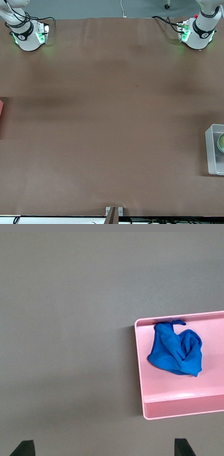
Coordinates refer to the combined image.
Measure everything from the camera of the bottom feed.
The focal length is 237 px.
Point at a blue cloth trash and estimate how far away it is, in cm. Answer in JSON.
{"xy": [175, 350], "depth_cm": 58.8}
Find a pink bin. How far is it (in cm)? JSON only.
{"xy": [204, 405], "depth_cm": 61.0}
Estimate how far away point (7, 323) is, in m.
0.631
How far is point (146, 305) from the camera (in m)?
0.636
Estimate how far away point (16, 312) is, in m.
0.629
